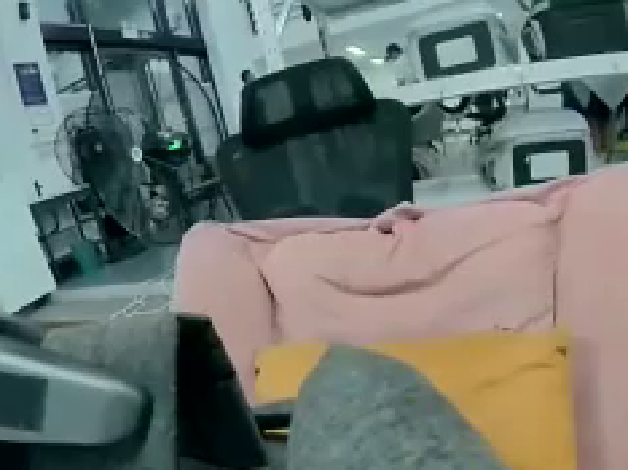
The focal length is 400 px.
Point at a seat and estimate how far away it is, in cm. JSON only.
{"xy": [318, 146], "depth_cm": 105.9}
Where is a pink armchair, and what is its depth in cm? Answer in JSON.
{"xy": [594, 256], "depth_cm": 38.3}
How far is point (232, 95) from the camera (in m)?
6.881
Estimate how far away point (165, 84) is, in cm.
591.5
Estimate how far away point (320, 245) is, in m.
0.540
